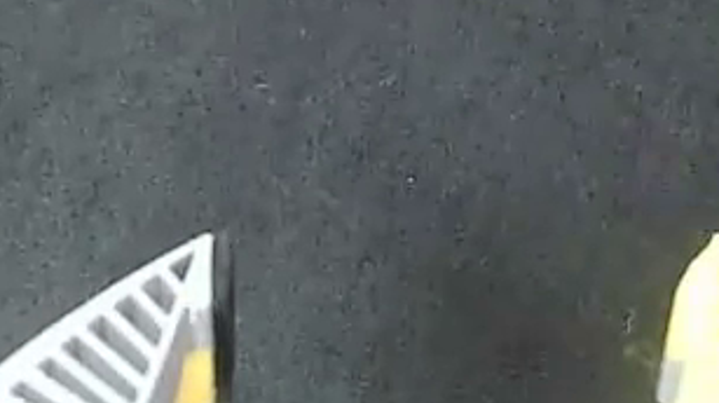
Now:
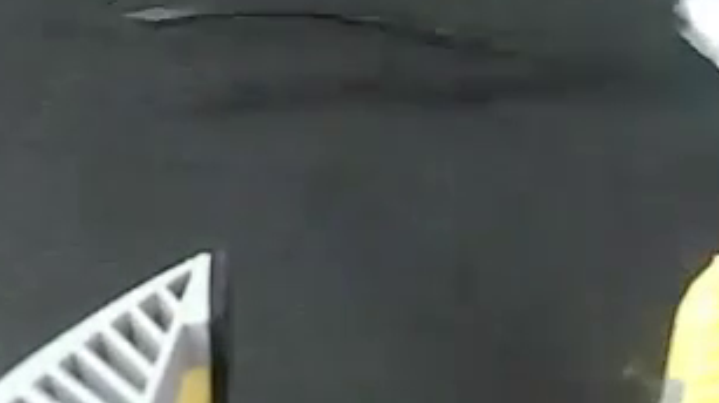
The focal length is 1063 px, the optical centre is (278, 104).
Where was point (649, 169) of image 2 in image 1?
out of view
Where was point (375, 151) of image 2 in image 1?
[626, 8]
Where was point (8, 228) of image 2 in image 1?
[167, 22]
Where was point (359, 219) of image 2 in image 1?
[589, 90]
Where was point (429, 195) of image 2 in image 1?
[681, 77]
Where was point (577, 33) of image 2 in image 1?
out of view
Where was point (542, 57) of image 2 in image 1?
out of view
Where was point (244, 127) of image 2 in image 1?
out of view
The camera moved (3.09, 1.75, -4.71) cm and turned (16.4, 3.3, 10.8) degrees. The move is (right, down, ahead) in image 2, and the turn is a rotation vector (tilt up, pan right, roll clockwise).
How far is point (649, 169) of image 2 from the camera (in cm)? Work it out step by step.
In image 1: out of view, so can't triangulate
Estimated depth ≈ 24.7 cm
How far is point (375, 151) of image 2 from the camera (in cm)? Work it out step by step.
In image 1: (626, 8)
Lens distortion: small
Corrected for the turn = (626, 8) rotated by (-16.4, -3.3, -10.8) degrees = (566, 255)
Shift in x = 566 - 375 = 191 px
Pixels from centre = 566 - 278 = 288 px
Depth = (focal length × move right - pixels from centre × move ahead) / shift = (1063 × 3.09 - 288 × (-4.71)) / 191 = (3284.67 - (-1356.48)) / 191 = 4641.15 / 191 = 24.3 cm
